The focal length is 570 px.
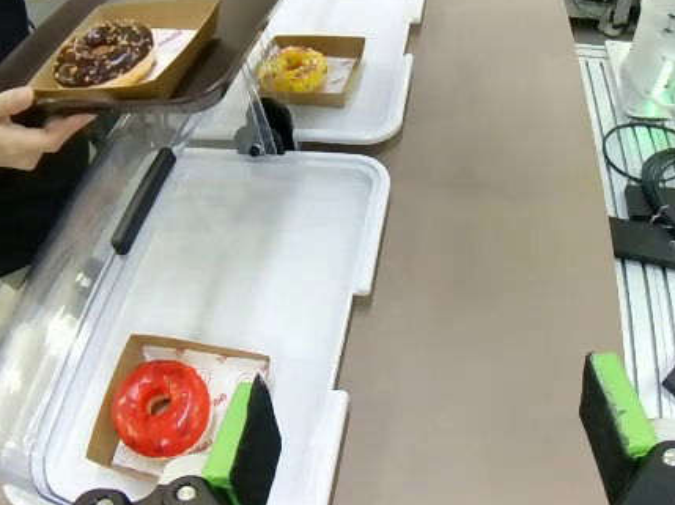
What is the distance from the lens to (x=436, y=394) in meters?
0.481

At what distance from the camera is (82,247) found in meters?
0.411

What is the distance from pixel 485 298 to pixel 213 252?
28.2 cm

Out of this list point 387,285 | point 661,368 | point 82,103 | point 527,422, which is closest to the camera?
point 82,103

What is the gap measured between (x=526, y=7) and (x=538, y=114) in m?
0.284

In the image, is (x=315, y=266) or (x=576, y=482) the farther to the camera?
(x=315, y=266)

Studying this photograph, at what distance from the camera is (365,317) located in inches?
21.07

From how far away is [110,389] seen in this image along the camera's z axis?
1.575ft

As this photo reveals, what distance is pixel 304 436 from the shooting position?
0.463m

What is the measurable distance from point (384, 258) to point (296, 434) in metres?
0.200

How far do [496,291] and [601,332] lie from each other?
110 millimetres

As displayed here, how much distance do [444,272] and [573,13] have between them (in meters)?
2.302

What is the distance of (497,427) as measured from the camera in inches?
17.93

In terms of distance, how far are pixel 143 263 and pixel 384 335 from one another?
0.885ft

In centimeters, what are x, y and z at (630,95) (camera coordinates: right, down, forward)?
(52.1, -27.6, 89.9)

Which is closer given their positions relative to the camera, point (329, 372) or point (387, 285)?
point (329, 372)

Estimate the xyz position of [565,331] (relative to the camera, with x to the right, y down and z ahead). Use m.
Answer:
(0.211, 0.076, 0.501)

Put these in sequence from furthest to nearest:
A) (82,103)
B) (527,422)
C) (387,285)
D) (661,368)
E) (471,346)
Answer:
(661,368) > (387,285) > (471,346) > (527,422) > (82,103)

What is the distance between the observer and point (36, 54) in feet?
1.647

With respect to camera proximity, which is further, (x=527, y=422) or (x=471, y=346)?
(x=471, y=346)

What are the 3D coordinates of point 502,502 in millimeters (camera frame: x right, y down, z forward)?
(129, 203, 416)

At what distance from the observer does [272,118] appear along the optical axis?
2.083 feet

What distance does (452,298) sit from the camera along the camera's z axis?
53.8 centimetres
